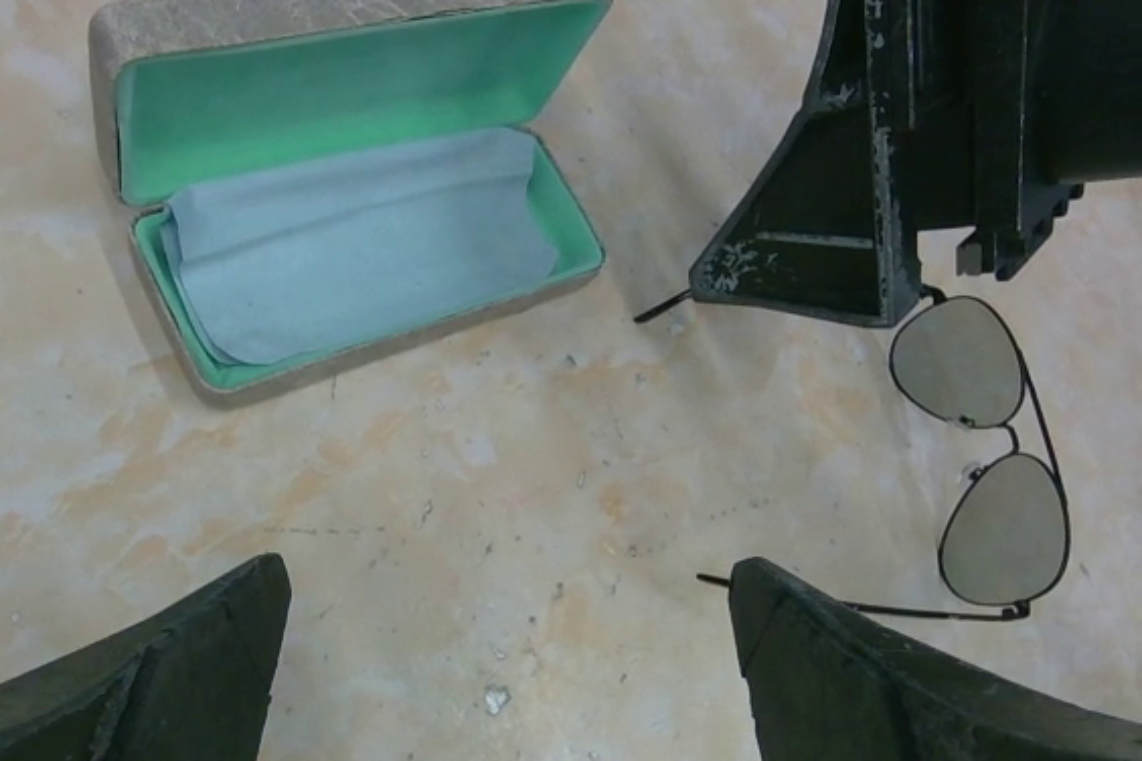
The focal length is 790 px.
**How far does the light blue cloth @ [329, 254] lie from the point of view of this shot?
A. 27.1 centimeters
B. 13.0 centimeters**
A.

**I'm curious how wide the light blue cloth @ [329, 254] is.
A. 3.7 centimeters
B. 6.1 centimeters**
B.

